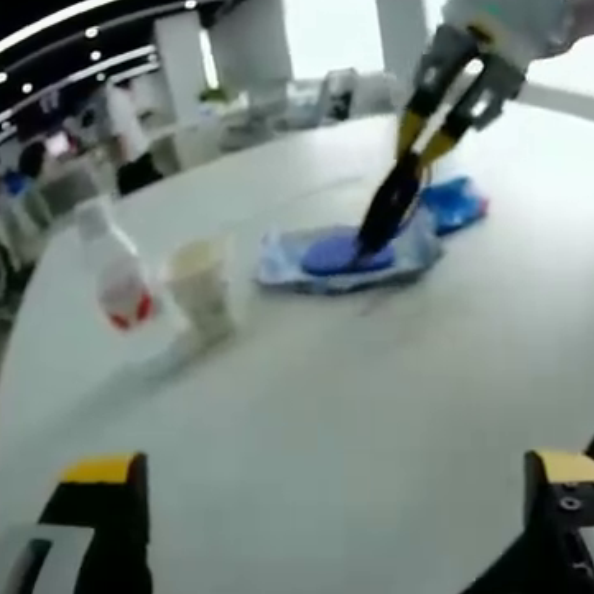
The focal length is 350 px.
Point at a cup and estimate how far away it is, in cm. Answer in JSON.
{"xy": [198, 285], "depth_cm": 30.0}
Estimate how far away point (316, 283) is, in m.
0.381
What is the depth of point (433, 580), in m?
0.155
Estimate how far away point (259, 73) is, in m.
4.176
